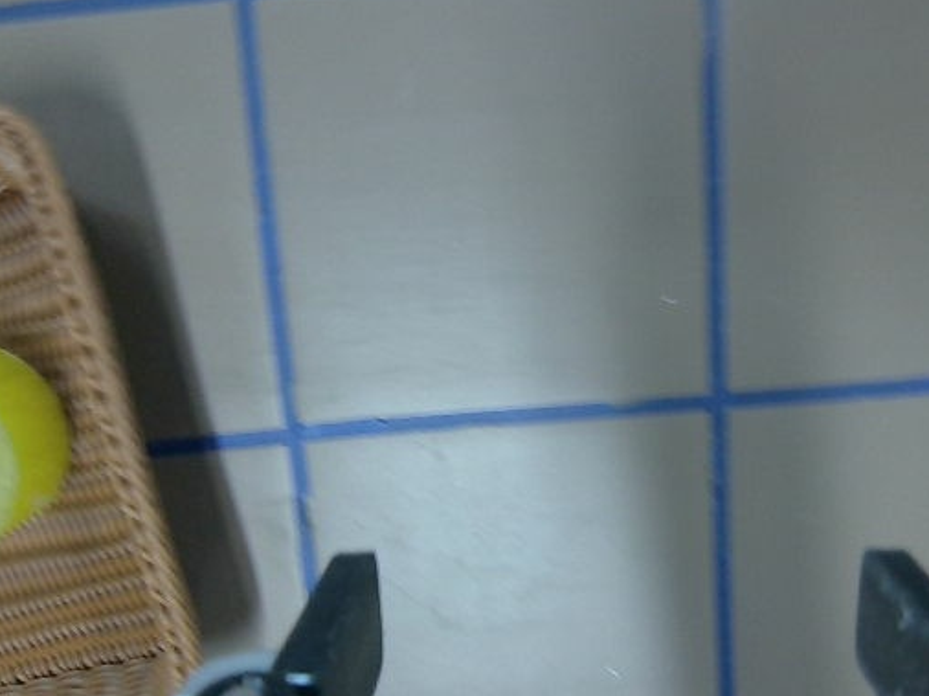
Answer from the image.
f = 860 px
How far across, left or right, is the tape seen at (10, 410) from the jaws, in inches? left: 11 inches
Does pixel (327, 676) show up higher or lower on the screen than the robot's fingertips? lower
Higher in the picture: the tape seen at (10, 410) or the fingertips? the tape seen at (10, 410)
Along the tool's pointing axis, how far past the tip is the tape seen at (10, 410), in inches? 10 inches
